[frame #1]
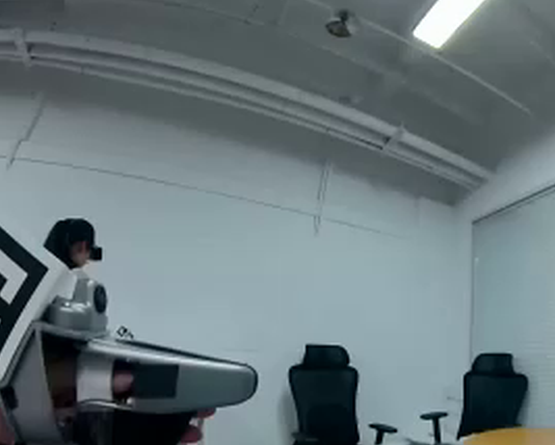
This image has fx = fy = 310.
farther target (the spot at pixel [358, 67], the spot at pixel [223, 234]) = the spot at pixel [358, 67]
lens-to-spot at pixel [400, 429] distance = 2.07 metres
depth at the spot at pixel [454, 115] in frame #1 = 3.02 metres
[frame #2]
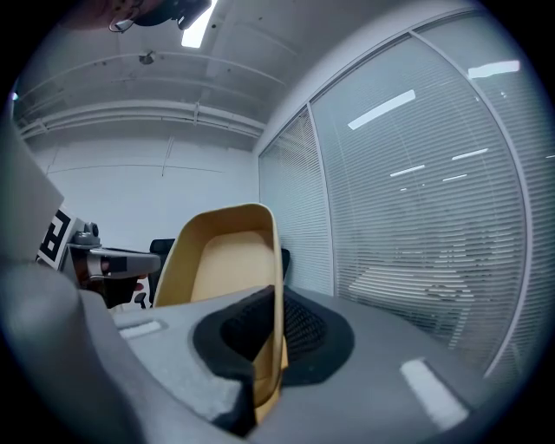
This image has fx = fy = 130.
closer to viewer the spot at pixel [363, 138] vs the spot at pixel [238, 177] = the spot at pixel [363, 138]
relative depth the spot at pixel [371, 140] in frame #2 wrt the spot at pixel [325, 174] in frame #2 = -0.31 metres
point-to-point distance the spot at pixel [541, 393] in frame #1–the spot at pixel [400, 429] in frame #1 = 1.21 metres
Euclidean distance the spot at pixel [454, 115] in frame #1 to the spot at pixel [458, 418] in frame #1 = 3.10 metres
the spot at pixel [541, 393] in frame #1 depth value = 1.31 metres
